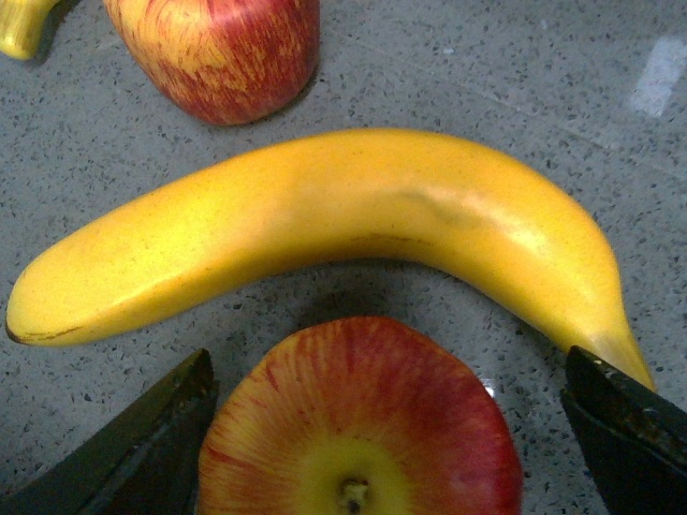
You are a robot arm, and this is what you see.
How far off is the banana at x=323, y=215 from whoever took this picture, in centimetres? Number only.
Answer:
12.1
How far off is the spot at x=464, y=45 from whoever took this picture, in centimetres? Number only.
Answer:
17.3
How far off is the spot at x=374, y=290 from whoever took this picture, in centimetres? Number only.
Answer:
15.0
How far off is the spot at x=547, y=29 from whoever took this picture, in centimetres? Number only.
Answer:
17.2
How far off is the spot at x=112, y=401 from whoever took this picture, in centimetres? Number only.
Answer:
14.9
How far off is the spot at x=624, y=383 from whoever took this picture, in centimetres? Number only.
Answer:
8.2
